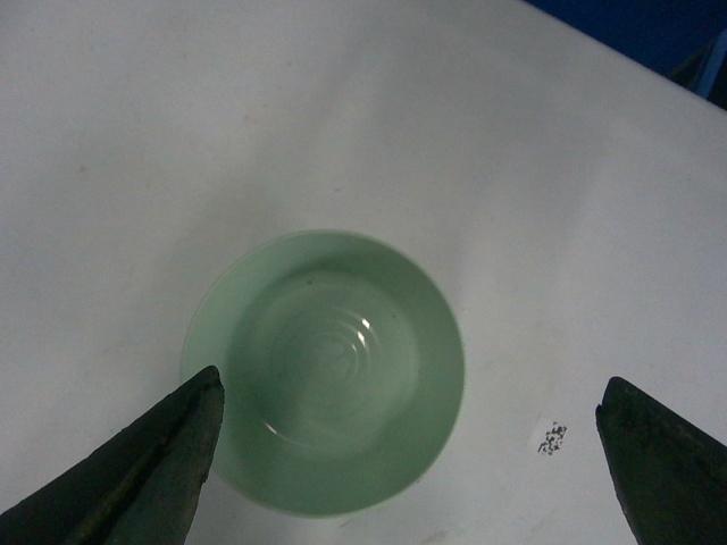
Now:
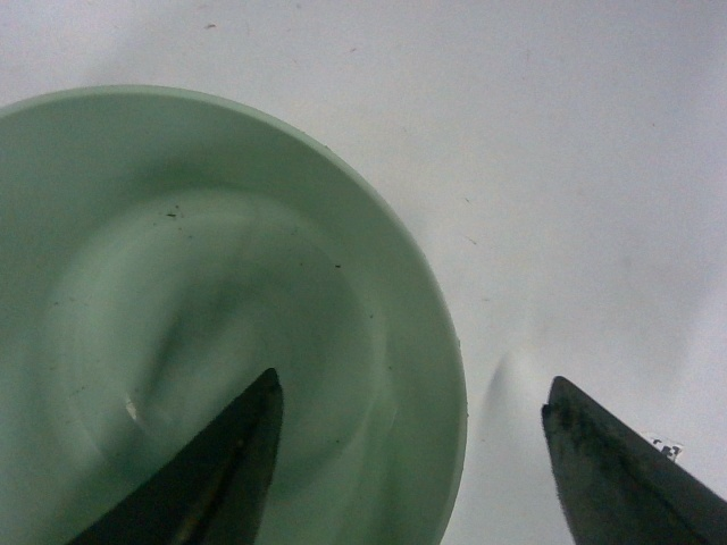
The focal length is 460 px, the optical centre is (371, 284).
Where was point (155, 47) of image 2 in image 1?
[310, 206]
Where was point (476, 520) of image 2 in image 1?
[465, 477]
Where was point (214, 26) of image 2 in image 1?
[341, 199]
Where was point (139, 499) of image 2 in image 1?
on the gripper
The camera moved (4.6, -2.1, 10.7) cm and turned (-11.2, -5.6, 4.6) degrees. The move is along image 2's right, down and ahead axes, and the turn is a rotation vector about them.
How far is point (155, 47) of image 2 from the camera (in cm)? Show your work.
Match in image 1: (310, 206)
Lens distortion: small
Corrected for the turn = (310, 206) rotated by (11.2, 5.6, -4.6) degrees = (343, 114)
Parallax in x = 343 - 155 = 188 px
Pixels from centre = 343 - 371 = -28 px
Depth = (focal length * move right - pixels from centre * move ahead) / parallax = (460 * 4.6 - (-28) * 10.7) / 188 = (2116 - (-299.6)) / 188 = 2415.6 / 188 = 12.8 cm
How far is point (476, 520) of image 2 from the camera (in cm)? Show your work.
Match in image 1: (465, 477)
Lens distortion: small
Corrected for the turn = (465, 477) rotated by (11.2, 5.6, -4.6) degrees = (517, 372)
Parallax in y = 372 - 520 = -148 px
Pixels from centre = 372 - 284 = 88 px
Depth = (focal length * move down - pixels from centre * move ahead) / parallax = (460 * (-2.1) - 88 * 10.7) / (-148) = (-966 - 941.6) / (-148) = -1907.6 / (-148) = 12.9 cm
